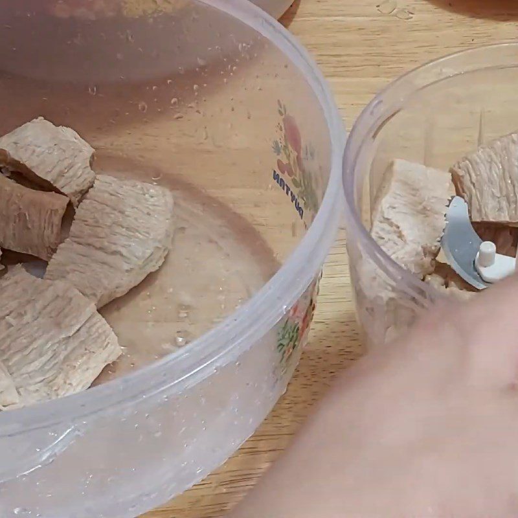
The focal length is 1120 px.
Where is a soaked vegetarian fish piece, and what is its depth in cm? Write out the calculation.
Position in the image: (115, 238)
Edges: (75, 286), (159, 186)
Apparent span = sqrt((159 - 75)^2 + (286 - 186)^2) = 131 px
Physical span ≈ 5.5 cm
Distance = focal length * physical span / apparent span = 1120 * 5.5 / 131 = 47.0 cm
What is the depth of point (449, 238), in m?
0.42
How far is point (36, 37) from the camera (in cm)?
49.2
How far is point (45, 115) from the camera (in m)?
0.52
